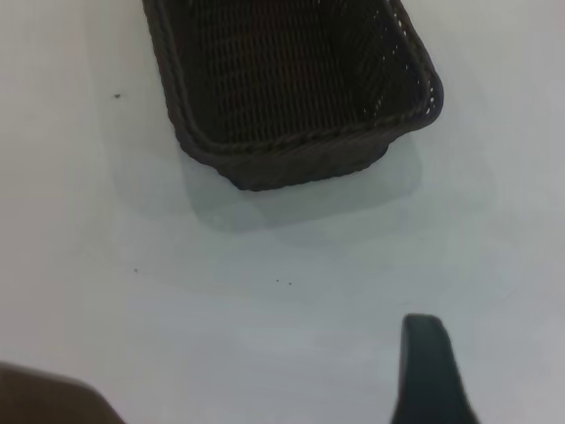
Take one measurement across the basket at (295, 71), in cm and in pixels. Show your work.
Physical size ≈ 19.6 cm
Edge pixels: (164, 86), (417, 37)
Apparent size = √((417 − 164)² + (86 − 37)²) = 258 px
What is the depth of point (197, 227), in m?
0.484
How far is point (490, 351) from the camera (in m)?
0.453
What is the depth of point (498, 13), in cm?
64.7
